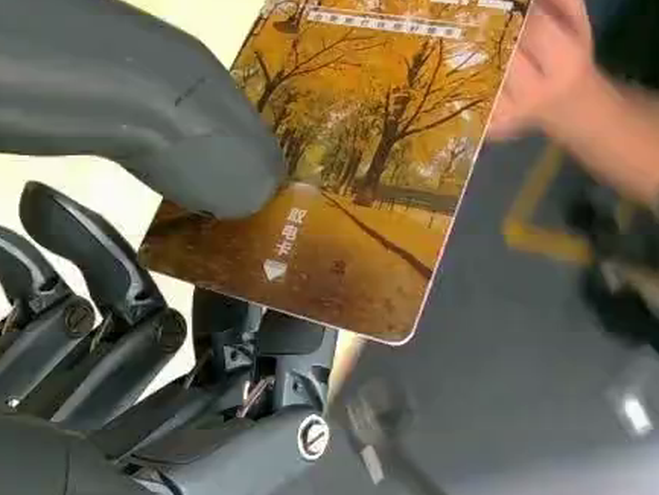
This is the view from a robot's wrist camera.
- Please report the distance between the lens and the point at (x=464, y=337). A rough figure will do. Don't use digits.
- Seven feet
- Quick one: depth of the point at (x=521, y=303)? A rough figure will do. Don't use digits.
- Seven feet
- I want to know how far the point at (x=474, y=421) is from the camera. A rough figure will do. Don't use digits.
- Eight feet
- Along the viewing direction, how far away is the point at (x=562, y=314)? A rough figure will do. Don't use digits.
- Eight feet
